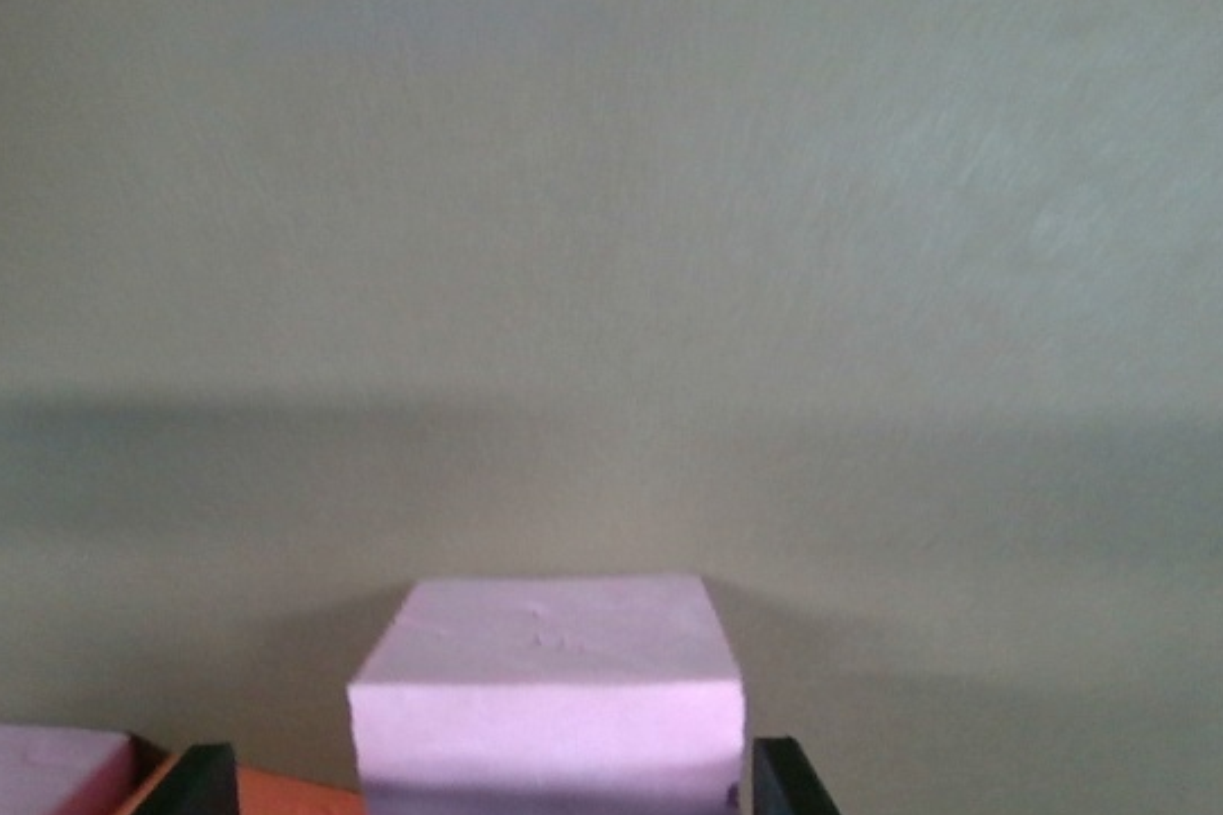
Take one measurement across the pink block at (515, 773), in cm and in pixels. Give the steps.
True span ≈ 6.1 cm
Edges: (359, 773), (738, 773)
Span in pixels = 738 - 359 = 379 px
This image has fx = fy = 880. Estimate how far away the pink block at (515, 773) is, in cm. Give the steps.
Depth = focal length * true span / span in pixels = 880 * 6.1 / 379 = 14.2 cm
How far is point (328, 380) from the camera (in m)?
0.195
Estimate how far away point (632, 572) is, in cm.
19.7
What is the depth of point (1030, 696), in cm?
19.7
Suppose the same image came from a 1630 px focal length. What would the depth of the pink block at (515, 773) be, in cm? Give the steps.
Depth = focal length * true span / span in pixels = 1630 * 6.1 / 379 = 26.2 cm
